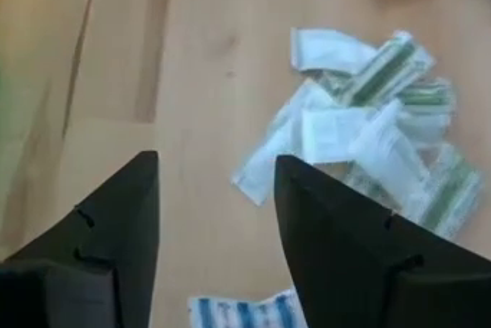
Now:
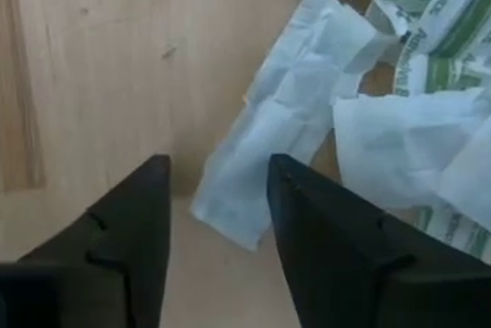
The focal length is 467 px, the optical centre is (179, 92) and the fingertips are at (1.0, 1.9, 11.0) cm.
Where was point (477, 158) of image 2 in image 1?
[367, 140]
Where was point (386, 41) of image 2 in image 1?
[332, 91]
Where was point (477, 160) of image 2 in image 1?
[367, 140]
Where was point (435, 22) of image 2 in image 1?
[355, 83]
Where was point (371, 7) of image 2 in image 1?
[323, 77]
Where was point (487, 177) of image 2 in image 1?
[370, 149]
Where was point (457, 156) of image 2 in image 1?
[358, 137]
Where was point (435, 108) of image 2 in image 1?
[349, 116]
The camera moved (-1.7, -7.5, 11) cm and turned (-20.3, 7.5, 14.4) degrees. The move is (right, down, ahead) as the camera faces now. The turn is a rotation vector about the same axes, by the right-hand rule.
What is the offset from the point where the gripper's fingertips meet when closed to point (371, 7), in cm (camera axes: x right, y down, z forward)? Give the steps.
Same point in image 1: (323, 77)
Lens distortion: small
Without the rotation = (323, 77) rotated by (20.3, -7.5, -14.4) degrees = (238, -124)
Parallax in x = 238 − 371 = -133 px
Pixels from centre = 238 − 179 = 59 px
Depth = (focal length × move right − pixels from centre × move ahead) ÷ parallax = (467 × (-1.7) − 59 × 11) ÷ (-133) = (-793.9 − 649) ÷ (-133) = -1442.9 ÷ (-133) = 10.8 cm
Right of the camera = (x − centre x) × depth ÷ focal length = (371 − 179) × 10.8 ÷ 467 = 4.4 cm
Down from the camera = (y − centre y) × depth ÷ focal length = (7 − 92) × 10.8 ÷ 467 = -2.0 cm
Offset = (right, down, depth) − fingertips = (4.4, -2.0, 10.8) − (1.0, 1.9, 11.0) = (3.4, -3.9, -0.2) cm
Would the fingertips close on that exact spot? no
